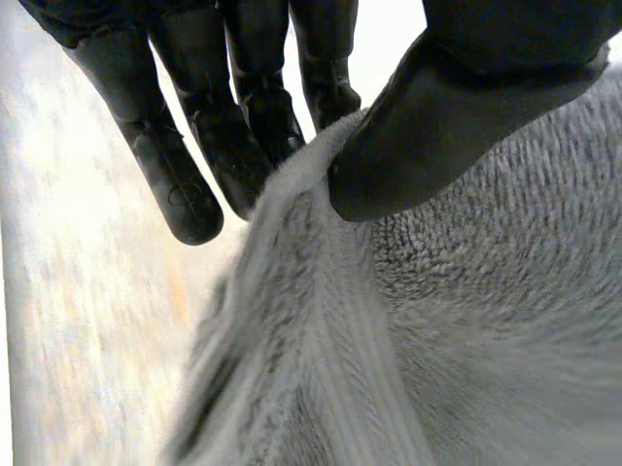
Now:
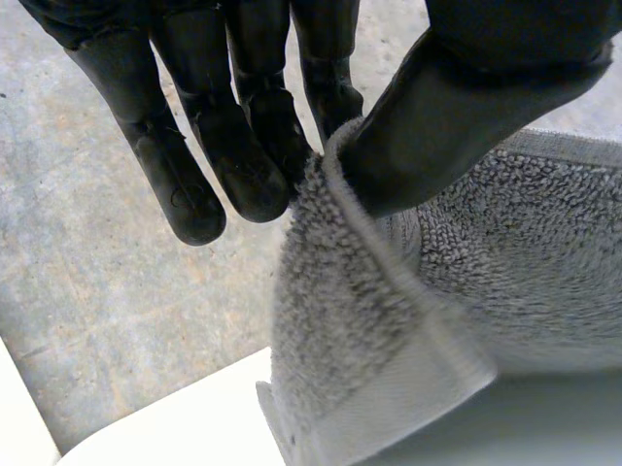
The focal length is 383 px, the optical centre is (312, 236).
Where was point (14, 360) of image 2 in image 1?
out of view
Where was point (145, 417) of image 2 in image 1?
out of view
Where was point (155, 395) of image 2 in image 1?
out of view
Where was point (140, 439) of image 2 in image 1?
out of view
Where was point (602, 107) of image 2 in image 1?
out of view
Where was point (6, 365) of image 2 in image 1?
out of view
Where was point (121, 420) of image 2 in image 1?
out of view
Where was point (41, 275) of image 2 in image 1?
out of view
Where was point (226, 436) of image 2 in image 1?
out of view
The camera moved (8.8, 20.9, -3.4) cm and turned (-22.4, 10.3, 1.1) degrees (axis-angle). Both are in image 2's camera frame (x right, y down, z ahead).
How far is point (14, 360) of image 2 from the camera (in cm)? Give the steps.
Same point in image 1: out of view, so can't triangulate
Estimated depth ~ 50.9 cm
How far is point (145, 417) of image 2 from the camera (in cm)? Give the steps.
Same point in image 1: out of view, so can't triangulate
Estimated depth ~ 50.8 cm
